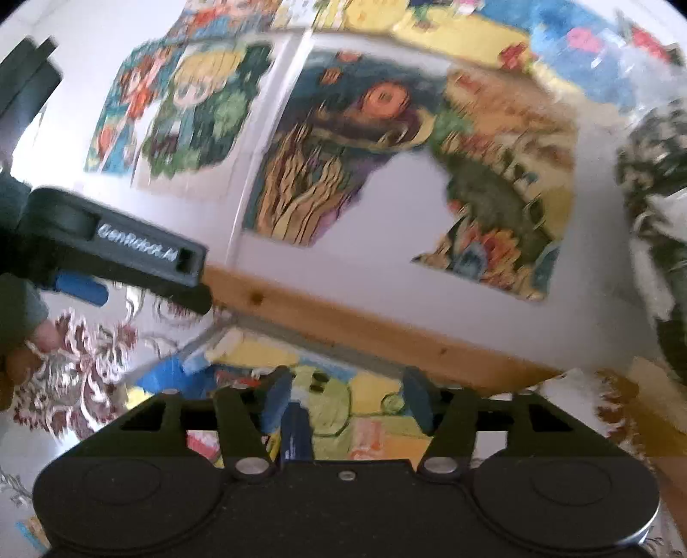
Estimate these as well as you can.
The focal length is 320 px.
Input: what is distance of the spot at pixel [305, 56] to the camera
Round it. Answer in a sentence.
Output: Its depth is about 47 centimeters.
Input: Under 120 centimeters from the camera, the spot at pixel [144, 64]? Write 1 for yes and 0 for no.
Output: 1
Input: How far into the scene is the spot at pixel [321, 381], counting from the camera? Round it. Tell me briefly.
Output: Around 43 centimeters.
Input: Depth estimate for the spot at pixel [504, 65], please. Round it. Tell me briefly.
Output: Roughly 40 centimeters.
